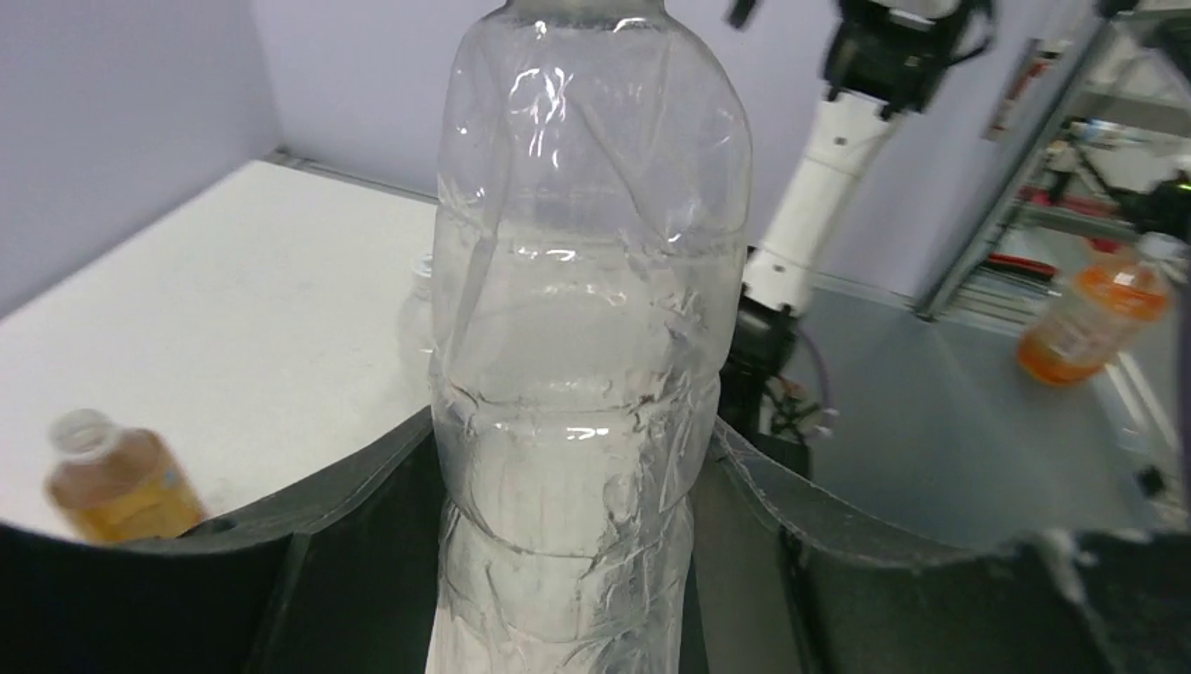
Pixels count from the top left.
Suppose the orange bottle at 1114,301 is to be moved into the white cap at 84,434's column of the photo. Is the needed shift toward the right? no
Does `assert z(the orange bottle at 1114,301) >= z(the white cap at 84,434)` pass, with z the distance along the camera's optical axis? yes
Holding which one near the lens would still let the robot see more of the scene, the orange bottle at 1114,301 or the white cap at 84,434? the white cap
Cropping steadily from the right border, which object starts losing pixels first: the white cap at 84,434 or the orange bottle at 1114,301? the orange bottle
